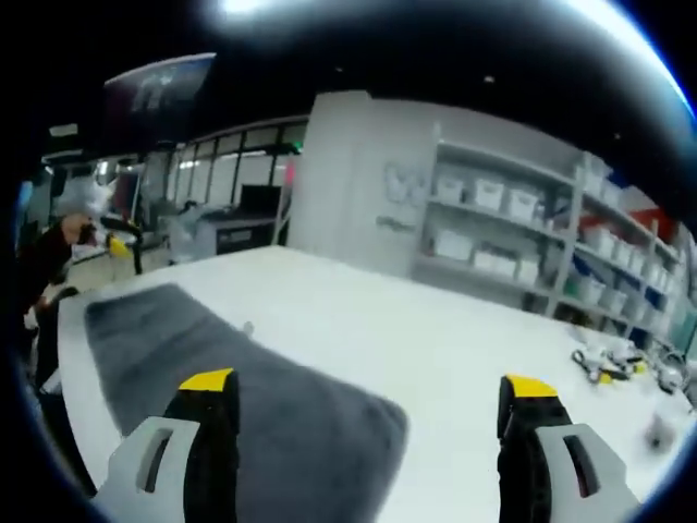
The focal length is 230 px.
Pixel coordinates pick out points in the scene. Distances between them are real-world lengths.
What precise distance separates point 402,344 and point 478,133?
279.1 cm

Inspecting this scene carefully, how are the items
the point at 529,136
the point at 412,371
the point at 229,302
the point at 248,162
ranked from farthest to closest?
1. the point at 248,162
2. the point at 529,136
3. the point at 229,302
4. the point at 412,371

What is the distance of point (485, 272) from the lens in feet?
6.717

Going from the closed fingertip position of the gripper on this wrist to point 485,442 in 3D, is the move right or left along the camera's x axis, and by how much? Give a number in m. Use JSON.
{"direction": "right", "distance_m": 0.179}

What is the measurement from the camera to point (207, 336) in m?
0.377

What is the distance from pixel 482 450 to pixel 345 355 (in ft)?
1.029

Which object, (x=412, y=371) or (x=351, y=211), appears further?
(x=351, y=211)

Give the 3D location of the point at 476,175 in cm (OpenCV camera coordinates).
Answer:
(130.5, -109.3, 224.6)

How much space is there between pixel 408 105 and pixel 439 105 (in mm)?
391

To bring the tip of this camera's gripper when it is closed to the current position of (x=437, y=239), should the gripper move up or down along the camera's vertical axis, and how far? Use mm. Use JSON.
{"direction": "up", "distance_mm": 381}

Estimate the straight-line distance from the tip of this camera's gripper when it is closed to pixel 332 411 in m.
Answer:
0.223

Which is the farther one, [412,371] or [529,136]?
[529,136]

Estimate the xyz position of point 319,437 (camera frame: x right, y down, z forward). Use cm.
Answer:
(-5.4, 21.3, 23.8)

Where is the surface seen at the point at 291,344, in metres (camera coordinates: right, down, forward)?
(-0.143, 0.148, 0.436)

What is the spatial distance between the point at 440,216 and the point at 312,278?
6.904 ft

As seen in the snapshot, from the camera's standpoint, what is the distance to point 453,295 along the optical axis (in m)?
0.952

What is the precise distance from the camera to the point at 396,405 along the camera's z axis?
1.046ft

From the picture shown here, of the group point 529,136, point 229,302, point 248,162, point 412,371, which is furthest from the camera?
point 248,162

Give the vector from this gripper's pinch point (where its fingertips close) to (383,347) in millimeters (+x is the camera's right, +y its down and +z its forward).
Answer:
(37, 112, 367)

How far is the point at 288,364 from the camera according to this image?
1.219ft

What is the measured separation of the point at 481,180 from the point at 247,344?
6.689ft

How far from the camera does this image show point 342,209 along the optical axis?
2.744 meters

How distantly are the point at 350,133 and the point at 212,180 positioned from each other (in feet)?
11.465

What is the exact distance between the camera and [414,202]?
8.454 ft

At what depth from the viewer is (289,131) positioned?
11.073 feet

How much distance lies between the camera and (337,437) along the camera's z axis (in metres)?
0.244
